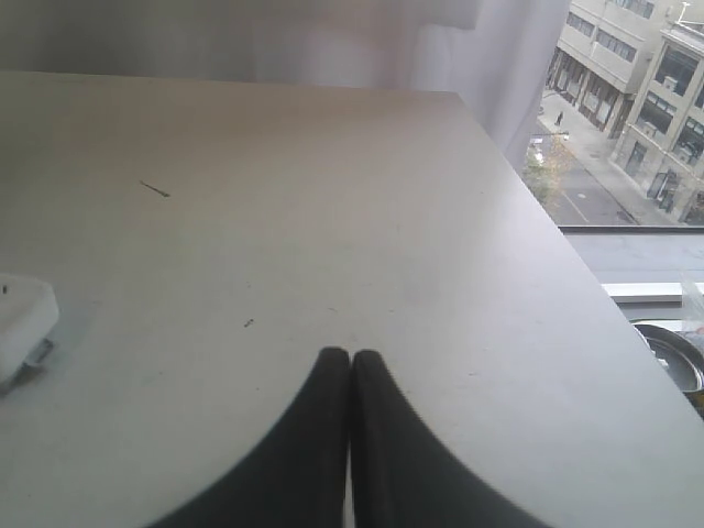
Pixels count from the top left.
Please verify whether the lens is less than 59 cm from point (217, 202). Yes.
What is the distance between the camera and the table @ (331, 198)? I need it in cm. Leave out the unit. 48.2
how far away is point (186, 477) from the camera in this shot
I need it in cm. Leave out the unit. 26.8
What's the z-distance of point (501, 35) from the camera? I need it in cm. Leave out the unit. 79.5
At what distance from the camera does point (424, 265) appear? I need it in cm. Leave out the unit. 41.5
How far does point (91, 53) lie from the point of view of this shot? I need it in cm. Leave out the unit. 72.5
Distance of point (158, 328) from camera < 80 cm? Yes.
